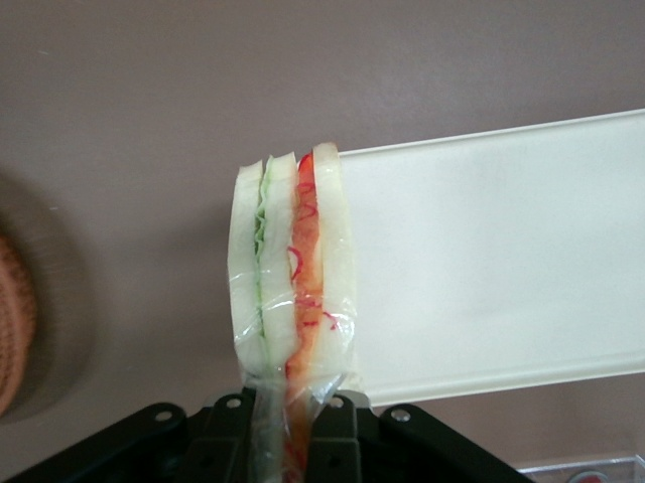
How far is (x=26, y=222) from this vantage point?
38.3cm

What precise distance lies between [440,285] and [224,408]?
317mm

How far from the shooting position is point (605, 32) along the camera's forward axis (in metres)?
0.345

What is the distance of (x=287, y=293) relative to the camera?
0.465 ft

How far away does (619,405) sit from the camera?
426 mm

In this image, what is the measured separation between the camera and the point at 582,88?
0.355 m

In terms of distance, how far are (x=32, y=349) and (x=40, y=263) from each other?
0.097 meters

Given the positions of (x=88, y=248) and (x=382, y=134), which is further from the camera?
(x=88, y=248)

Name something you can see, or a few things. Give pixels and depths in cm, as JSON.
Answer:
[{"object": "tray", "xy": [485, 263], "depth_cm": 39.1}, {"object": "sandwich", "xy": [293, 271], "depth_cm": 14.5}]

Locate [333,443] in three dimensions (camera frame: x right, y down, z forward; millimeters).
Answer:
(2, 46, 92)

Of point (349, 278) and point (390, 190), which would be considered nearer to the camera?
point (349, 278)

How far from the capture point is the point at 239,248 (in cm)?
16.3

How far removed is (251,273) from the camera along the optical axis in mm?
153

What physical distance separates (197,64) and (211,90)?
0.025 meters

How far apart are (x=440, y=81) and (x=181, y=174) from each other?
0.843ft

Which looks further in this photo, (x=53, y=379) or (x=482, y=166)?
(x=53, y=379)

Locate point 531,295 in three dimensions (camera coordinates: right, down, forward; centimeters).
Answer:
(21.1, 5.0, 39.8)

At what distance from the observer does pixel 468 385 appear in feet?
1.370
